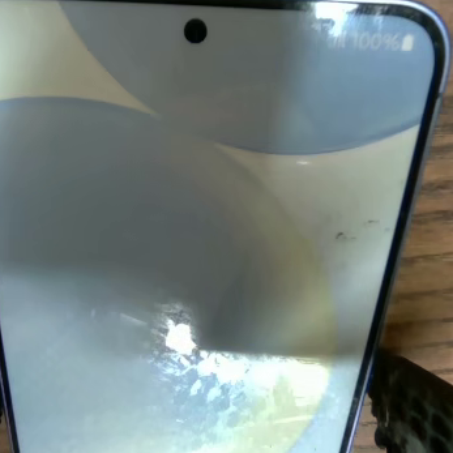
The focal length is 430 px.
(1) From where the fingers are now, what move reaches the phone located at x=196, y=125? Give all three directions.
Solution: right 0.1 centimetres / up 5.6 centimetres / back 0.2 centimetres
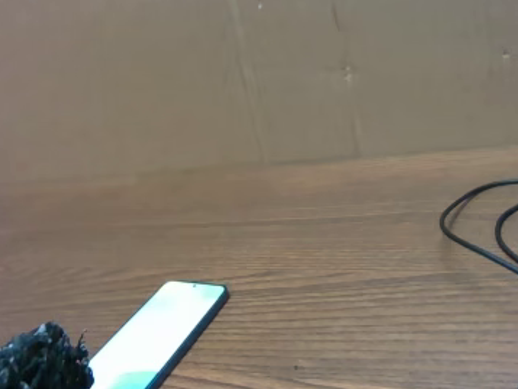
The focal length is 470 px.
(2) From where the fingers are now, what move reaches the phone? Give all three directions.
Solution: left 13.5 centimetres / down 20.9 centimetres / forward 20.9 centimetres
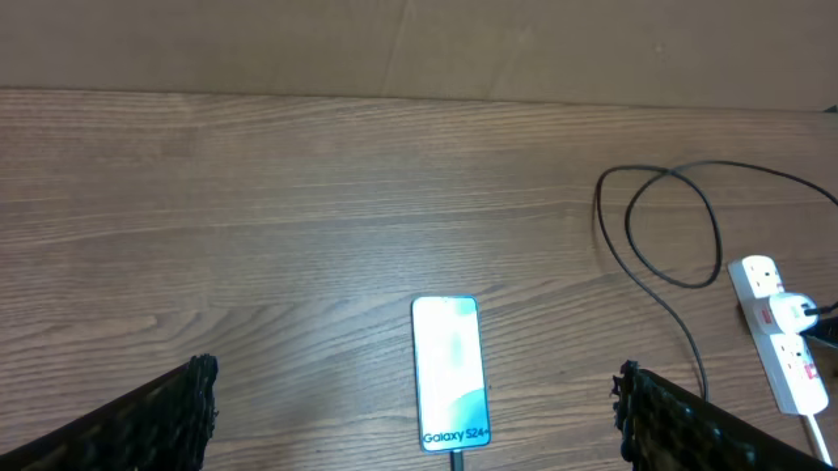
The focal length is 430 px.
(3) From where the fingers are now, what move reaches the phone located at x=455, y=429? Give all three directions.
Solution: right 3.6 centimetres / down 30.3 centimetres / forward 23.7 centimetres
